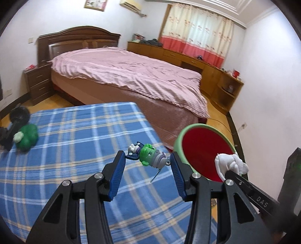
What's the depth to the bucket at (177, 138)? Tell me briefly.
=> The bucket at (177, 138) is at a depth of 32.4 centimeters.
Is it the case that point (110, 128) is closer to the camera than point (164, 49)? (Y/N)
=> Y
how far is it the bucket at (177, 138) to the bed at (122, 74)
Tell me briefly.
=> From the bucket at (177, 138) to the bed at (122, 74) it is 78.8 centimeters.
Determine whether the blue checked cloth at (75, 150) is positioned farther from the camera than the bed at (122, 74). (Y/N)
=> N
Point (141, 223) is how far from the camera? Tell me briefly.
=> The estimated depth of point (141, 223) from the camera is 15.0 centimeters.
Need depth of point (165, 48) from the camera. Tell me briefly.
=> The camera is separated from point (165, 48) by 259.4 centimeters.
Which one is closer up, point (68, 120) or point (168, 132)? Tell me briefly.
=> Comparing how far point (68, 120) and point (168, 132) are from the camera, the nearer is point (68, 120).
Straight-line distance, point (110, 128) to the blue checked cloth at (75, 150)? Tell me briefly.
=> The distance of point (110, 128) from the blue checked cloth at (75, 150) is about 12.1 centimeters.
